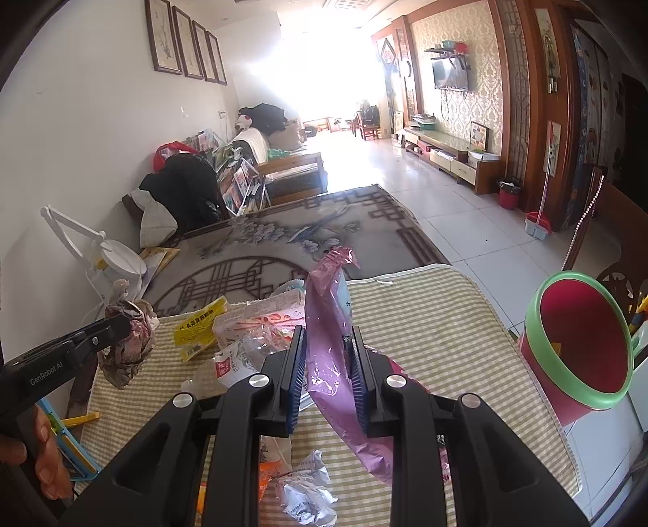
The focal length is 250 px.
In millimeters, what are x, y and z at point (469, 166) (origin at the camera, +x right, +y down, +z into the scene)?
(1508, -1117, 2101)

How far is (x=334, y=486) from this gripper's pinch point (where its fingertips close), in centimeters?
20.2

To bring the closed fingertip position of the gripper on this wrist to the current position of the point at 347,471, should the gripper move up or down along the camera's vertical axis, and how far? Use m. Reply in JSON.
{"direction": "down", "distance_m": 0.177}

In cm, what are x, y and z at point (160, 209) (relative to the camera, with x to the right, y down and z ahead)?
(-56.3, -21.9, 70.3)

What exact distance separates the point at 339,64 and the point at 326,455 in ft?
17.58

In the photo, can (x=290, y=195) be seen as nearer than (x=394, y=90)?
Yes

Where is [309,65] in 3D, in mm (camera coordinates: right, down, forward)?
(-274, -3938, 3491)

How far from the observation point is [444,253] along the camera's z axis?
1.55m

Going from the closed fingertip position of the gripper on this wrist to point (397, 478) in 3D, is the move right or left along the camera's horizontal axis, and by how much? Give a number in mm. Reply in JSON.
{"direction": "right", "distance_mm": 17}

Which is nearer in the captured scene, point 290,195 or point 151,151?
point 151,151

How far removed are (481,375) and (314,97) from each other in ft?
17.02

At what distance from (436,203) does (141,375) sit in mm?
2378

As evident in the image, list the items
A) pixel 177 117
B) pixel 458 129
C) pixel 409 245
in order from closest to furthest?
pixel 409 245
pixel 177 117
pixel 458 129

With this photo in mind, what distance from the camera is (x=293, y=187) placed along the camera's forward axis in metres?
1.99

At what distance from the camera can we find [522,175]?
1.66 meters

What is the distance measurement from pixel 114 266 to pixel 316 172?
5.800 feet

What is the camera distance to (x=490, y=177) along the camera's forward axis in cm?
200.1

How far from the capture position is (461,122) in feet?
7.72

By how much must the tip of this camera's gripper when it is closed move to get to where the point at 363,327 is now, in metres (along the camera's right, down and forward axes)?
(0.056, 0.042, 0.225)

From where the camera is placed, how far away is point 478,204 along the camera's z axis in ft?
6.49

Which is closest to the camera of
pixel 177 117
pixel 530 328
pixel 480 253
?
pixel 530 328

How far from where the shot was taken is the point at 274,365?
8.9 cm

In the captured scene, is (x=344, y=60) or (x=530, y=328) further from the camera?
(x=344, y=60)

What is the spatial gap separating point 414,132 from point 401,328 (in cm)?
359.2

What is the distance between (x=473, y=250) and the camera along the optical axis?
1526 millimetres

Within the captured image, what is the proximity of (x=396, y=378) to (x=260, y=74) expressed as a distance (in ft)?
12.72

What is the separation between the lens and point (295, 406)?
0.240 ft
